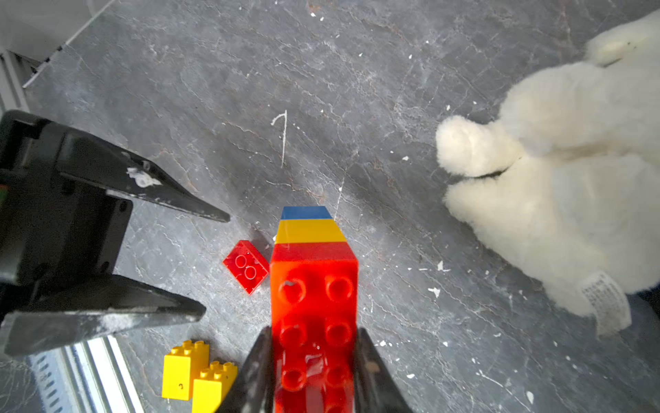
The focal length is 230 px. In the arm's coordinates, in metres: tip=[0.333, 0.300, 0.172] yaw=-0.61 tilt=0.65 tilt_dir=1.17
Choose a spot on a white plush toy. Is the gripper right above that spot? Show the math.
White plush toy: at (567, 214)
Spot straight below the gripper: (319, 338)
Offset right in the image ≈ 0.130 m
Offset up in the image ≈ 0.053 m
Image right, in the arm's axes = (cos(yaw), sin(yaw)) = (cos(-0.61), sin(-0.61)) = (0.820, -0.573)
Image up, in the arm's axes = (-sin(yaw), cos(yaw)) = (0.573, 0.820)
Move = offset right · image right + offset up · image up = 0.130 · (0.820, -0.573) + 0.053 · (0.573, 0.820) = (0.137, -0.031) m
Goal = tip + move = (0.333, 0.300) + (0.137, -0.031) = (0.470, 0.269) m
Length of the move = √(0.137² + (-0.031)²) = 0.140 m
Lined up (within 0.02 m)? 0.140 ≥ 0.02, so no
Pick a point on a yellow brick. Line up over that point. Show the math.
Yellow brick: at (186, 360)
Spot straight below the gripper: (319, 338)
Offset right in the image ≈ -0.160 m
Offset up in the image ≈ -0.074 m
Image right, in the arm's axes = (cos(yaw), sin(yaw)) = (cos(-0.61), sin(-0.61)) = (0.820, -0.573)
Image up, in the arm's axes = (-sin(yaw), cos(yaw)) = (0.573, 0.820)
Move = offset right · image right + offset up · image up = -0.160 · (0.820, -0.573) + (-0.074) · (0.573, 0.820) = (-0.174, 0.031) m
Goal = tip + move = (0.333, 0.300) + (-0.174, 0.031) = (0.159, 0.331) m
Length of the move = √((-0.174)² + 0.031²) = 0.177 m
Lined up before moving (within 0.02 m)? 0.177 ≥ 0.02, so no
